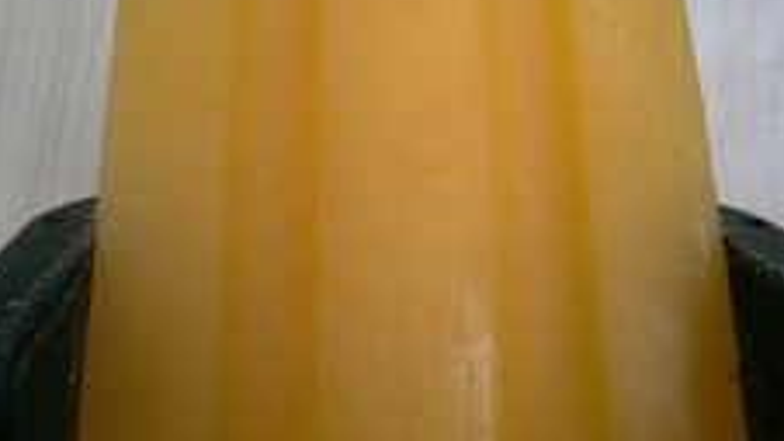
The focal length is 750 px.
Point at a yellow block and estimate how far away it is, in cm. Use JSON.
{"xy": [411, 411], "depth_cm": 7.4}
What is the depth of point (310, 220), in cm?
7.9
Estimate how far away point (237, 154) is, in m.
0.082
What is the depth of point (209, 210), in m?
0.080
